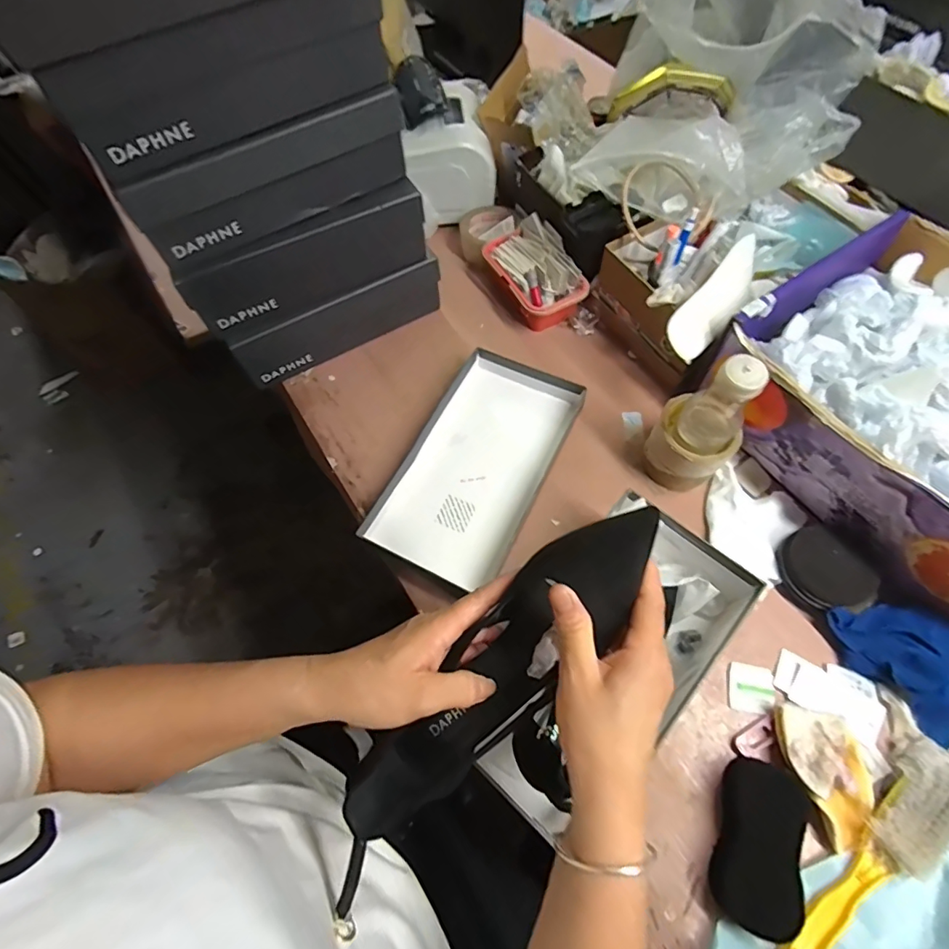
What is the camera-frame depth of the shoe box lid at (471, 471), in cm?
62.4
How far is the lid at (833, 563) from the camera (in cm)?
53.2
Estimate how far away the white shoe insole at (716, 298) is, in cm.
57.2
